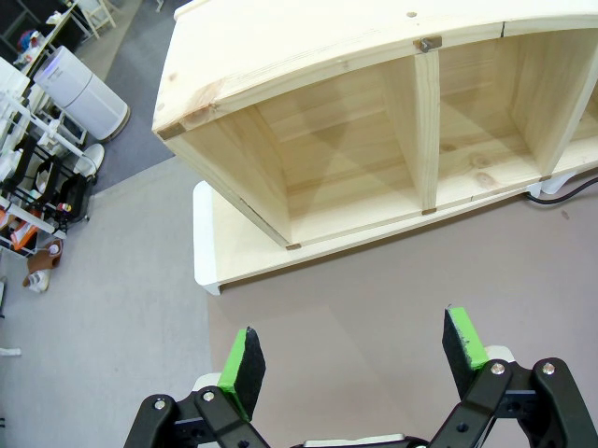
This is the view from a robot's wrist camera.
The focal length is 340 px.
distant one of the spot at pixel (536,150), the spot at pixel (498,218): The spot at pixel (498,218)
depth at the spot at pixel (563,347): 345 millimetres
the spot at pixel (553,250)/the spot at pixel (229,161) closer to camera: The spot at pixel (229,161)
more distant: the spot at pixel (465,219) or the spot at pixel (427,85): The spot at pixel (465,219)
